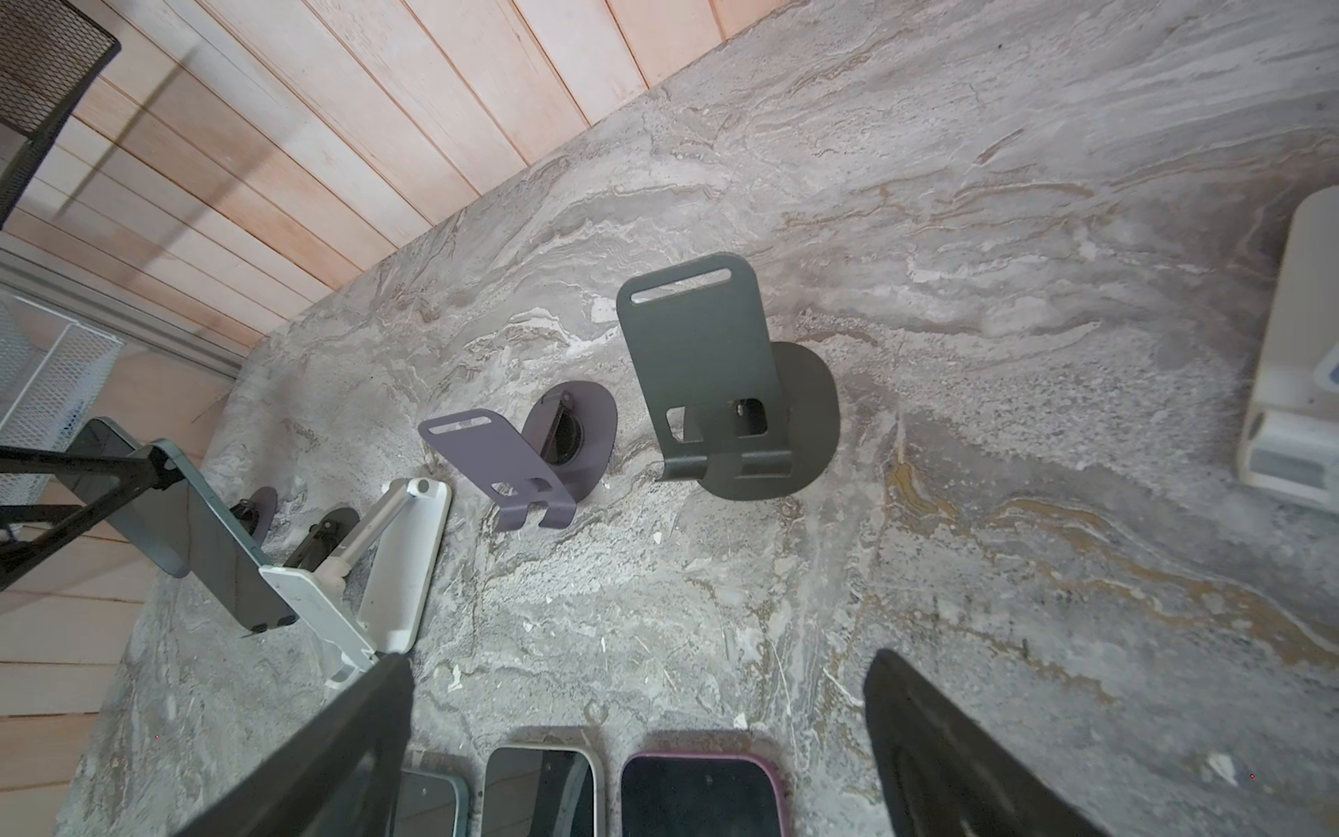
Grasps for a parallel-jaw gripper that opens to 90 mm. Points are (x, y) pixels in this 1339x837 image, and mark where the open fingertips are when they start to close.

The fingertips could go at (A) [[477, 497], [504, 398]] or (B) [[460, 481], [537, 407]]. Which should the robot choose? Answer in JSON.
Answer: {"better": "A", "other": "slips"}

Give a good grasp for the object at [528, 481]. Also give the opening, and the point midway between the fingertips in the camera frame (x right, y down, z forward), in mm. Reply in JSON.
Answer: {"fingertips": [[475, 497], [486, 405]], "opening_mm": 52, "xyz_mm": [-85, 20, 257]}

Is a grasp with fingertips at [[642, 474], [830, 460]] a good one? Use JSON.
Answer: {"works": true}

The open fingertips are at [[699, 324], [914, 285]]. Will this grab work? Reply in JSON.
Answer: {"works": false, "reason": "finger_hits_object"}

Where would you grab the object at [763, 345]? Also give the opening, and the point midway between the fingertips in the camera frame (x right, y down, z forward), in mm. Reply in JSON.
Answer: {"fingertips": [[616, 365], [807, 345]], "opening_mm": 83, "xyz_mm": [26, -20, 189]}

